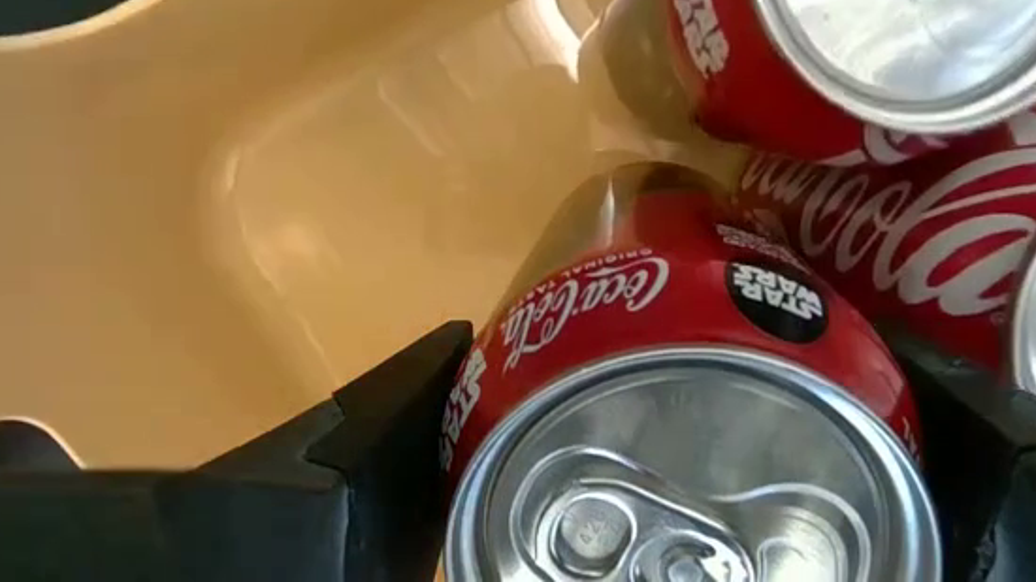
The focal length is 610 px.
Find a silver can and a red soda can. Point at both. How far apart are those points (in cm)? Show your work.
Silver can: pixel (692, 466), depth: about 6.7 cm
Red soda can: pixel (679, 405), depth: about 6.6 cm
Gap across the image: about 0.7 cm
Depth gap = 6.7 - 6.6 = 0.1 cm
Straight-line distance = sqrt(gap across the image^2 + depth gap^2) = sqrt(0.7^2 + 0.1^2) = 0.7 cm
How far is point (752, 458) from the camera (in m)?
0.067
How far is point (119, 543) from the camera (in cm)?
3.6
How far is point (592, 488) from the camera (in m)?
0.068
